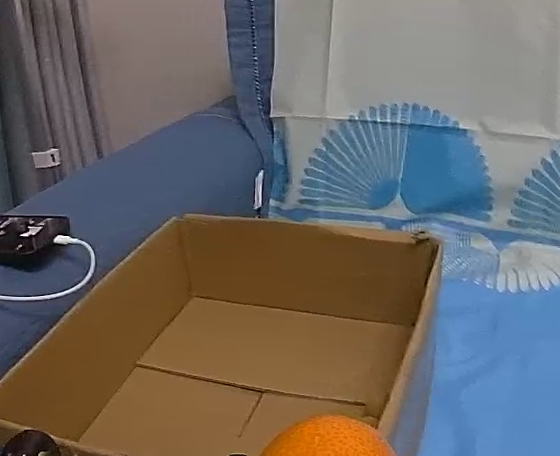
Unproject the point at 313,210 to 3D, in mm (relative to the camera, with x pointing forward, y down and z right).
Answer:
(922, -26, 49)

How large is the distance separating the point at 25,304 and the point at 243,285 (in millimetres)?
251

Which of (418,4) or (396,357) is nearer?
(396,357)

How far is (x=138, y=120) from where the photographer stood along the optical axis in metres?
1.289

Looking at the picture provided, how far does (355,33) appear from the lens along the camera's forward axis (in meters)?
0.857

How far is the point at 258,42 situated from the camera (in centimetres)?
91.9

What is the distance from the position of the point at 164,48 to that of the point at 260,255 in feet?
2.265

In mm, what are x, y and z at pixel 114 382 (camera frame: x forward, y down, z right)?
(572, 142, -158)

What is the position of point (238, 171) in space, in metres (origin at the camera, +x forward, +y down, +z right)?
(0.866, -0.078, -0.057)

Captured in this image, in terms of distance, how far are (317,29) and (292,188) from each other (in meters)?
0.235

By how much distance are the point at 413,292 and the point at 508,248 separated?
25.0cm

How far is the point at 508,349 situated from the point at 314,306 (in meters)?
0.210

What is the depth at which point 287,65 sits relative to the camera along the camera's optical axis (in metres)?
0.905

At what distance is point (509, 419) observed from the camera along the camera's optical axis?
53.0cm

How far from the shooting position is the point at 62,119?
118.9 centimetres

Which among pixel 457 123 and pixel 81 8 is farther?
pixel 81 8

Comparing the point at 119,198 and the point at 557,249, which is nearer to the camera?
the point at 119,198

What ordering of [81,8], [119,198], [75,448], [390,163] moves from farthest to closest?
[81,8], [390,163], [119,198], [75,448]

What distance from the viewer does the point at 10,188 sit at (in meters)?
1.073

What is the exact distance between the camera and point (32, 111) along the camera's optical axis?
103.6 centimetres

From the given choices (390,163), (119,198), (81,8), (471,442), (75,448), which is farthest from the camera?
(81,8)

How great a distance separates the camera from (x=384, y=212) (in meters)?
0.889

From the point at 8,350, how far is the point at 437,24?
2.154 ft
